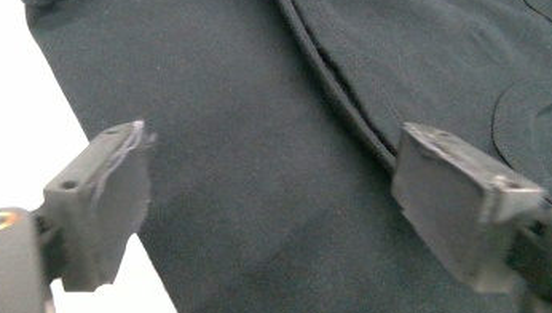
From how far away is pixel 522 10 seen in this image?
0.212 meters

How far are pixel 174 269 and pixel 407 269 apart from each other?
68mm

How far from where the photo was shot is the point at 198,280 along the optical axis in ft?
0.303

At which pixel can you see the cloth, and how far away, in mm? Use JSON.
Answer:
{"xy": [248, 192], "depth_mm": 105}

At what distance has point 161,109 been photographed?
0.371ft

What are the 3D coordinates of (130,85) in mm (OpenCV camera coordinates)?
(-51, -25, 116)

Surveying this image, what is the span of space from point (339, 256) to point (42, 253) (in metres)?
0.075

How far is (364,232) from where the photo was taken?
0.108m

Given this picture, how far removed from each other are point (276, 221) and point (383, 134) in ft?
0.186

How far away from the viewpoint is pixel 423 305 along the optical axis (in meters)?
0.105

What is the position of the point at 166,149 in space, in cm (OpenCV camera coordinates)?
(-3.4, -0.2, 10.5)

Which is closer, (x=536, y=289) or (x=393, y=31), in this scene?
(x=536, y=289)

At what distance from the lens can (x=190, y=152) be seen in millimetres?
107

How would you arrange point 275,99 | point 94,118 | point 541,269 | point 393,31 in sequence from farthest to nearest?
point 393,31 → point 275,99 → point 94,118 → point 541,269

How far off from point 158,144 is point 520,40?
0.204 m

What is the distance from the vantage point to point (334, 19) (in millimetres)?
164

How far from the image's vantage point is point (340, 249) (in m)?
0.104

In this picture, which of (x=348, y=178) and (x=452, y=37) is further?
(x=452, y=37)
